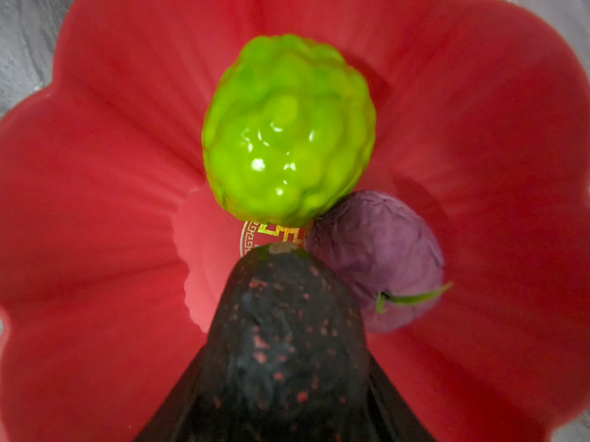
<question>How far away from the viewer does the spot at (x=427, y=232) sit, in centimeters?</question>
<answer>9.7 cm</answer>
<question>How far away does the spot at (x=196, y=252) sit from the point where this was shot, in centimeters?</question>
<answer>13.9 cm</answer>
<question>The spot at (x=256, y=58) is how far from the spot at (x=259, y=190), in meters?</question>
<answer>0.038 m</answer>
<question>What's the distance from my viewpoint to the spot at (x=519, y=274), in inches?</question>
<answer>4.8 in</answer>
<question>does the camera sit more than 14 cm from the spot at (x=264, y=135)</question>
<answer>no</answer>
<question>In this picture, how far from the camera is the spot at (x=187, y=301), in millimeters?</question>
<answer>138 mm</answer>
